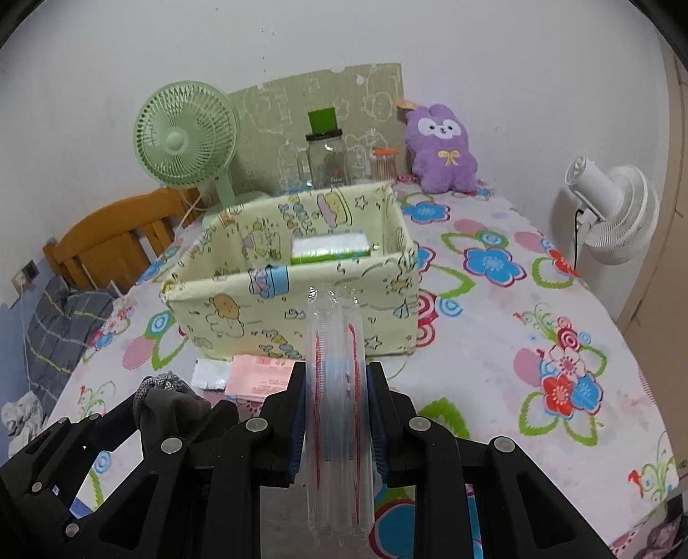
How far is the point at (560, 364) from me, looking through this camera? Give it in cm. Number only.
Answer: 18.1
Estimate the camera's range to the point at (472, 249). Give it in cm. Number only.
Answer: 33.7
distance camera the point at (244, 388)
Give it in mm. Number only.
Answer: 194
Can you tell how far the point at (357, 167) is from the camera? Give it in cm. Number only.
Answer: 63.7
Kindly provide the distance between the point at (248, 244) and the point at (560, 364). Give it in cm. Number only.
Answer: 35.6
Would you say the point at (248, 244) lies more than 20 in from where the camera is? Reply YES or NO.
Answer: NO
